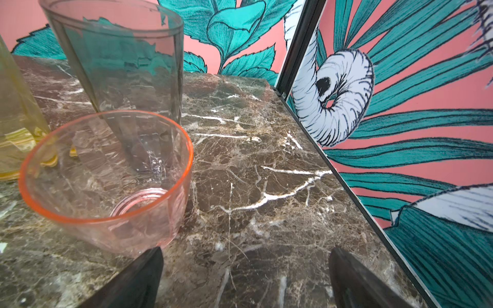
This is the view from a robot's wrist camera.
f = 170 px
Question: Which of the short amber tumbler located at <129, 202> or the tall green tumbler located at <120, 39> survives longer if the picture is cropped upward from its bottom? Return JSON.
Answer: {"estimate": "the tall green tumbler"}

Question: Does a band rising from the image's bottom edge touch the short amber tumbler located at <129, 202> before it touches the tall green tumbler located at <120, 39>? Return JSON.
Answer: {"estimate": "yes"}

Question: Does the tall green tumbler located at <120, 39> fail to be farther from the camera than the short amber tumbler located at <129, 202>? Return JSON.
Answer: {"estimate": "yes"}

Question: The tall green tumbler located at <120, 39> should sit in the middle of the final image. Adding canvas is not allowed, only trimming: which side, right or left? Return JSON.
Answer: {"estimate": "right"}

